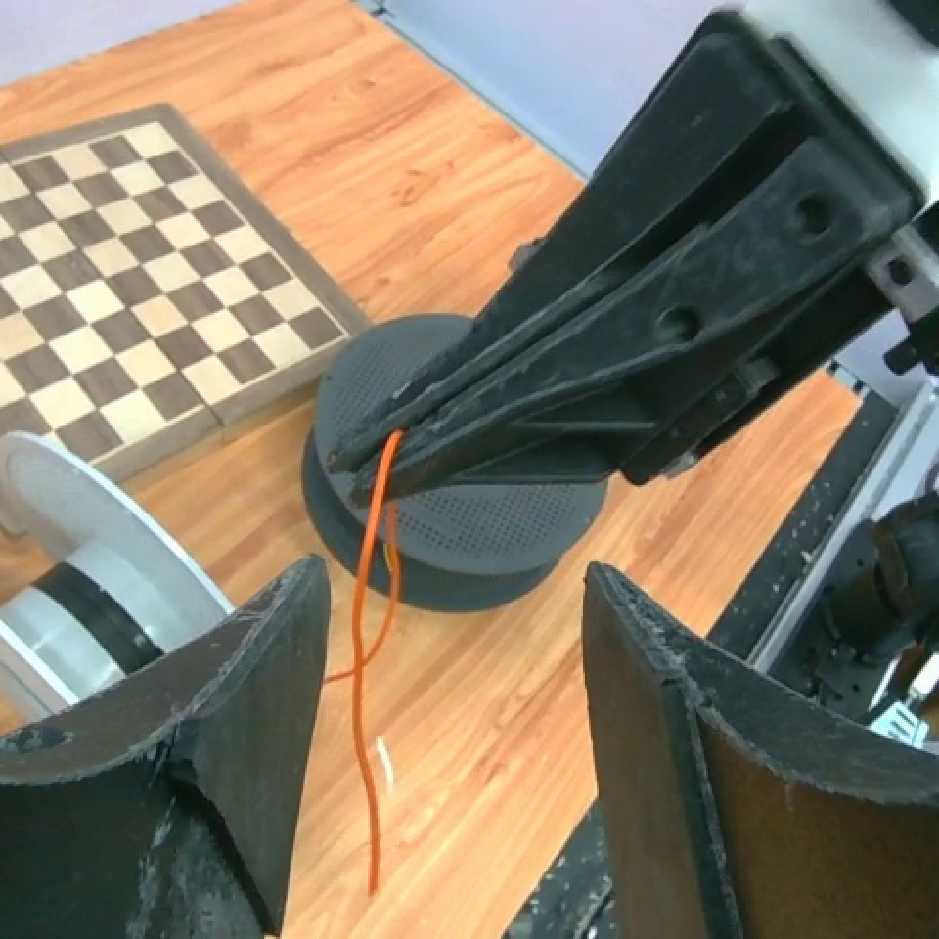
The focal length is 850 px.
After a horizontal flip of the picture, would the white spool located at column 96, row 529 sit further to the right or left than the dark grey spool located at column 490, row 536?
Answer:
right
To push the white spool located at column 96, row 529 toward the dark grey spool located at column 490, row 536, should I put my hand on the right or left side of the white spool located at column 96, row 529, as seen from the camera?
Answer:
left
